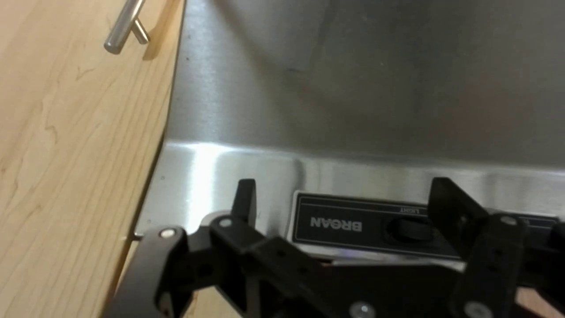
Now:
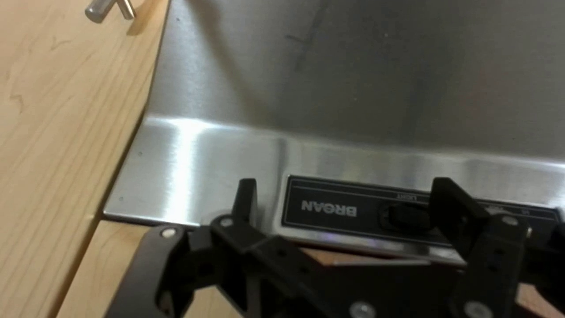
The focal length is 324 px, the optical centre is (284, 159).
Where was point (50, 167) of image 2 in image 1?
[85, 192]
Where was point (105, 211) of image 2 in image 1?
[136, 232]
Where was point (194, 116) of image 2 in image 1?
[209, 140]
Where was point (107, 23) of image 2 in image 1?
[125, 51]
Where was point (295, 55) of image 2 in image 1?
[298, 85]
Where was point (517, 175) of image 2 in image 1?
[519, 185]
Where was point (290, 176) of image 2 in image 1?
[299, 194]
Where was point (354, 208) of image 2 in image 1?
[359, 223]
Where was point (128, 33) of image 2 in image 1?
[144, 58]
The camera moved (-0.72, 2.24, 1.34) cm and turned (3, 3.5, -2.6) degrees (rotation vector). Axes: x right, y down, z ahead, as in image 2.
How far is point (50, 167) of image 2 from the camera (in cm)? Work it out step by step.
In image 1: (85, 192)
Lens distortion: small
With the camera's turn undone = (85, 192) rotated by (-3, -3.5, 2.6) degrees = (54, 201)
Shift in y = 201 - 167 = 34 px
Pixels from centre = 201 - 159 = 42 px
Depth = (focal length * move down - pixels from centre * move ahead) / shift = (324 * 2.24 - 42 * 1.34) / 34 = (725.76 - 56.28) / 34 = 669.48 / 34 = 19.7 cm
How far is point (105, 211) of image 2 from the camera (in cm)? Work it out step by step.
In image 1: (136, 232)
Lens distortion: small
With the camera's turn undone = (136, 232) rotated by (-3, -3.5, 2.6) degrees = (105, 245)
Shift in y = 245 - 211 = 34 px
Pixels from centre = 245 - 159 = 86 px
Depth = (focal length * move down - pixels from centre * move ahead) / shift = (324 * 2.24 - 86 * 1.34) / 34 = (725.76 - 115.24) / 34 = 610.52 / 34 = 18.0 cm
